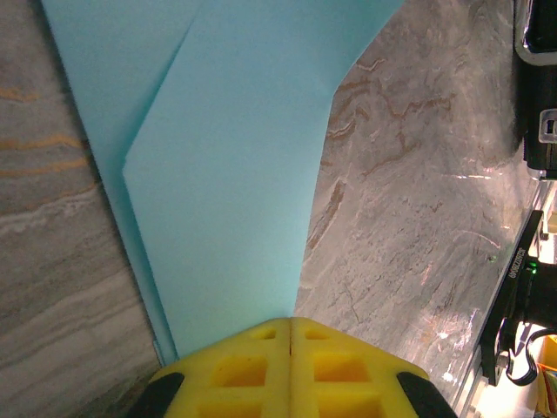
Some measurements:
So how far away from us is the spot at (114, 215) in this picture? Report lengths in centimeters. Around 6.0 cm.
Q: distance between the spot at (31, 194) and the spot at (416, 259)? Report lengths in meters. Close to 0.151 m.
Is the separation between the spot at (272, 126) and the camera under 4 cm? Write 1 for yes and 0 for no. 0
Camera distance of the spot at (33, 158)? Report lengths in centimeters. That's 5.1 cm.
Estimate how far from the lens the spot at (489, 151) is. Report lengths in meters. It's roughly 0.227 m from the lens.
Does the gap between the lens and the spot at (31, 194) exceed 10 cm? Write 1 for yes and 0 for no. 0
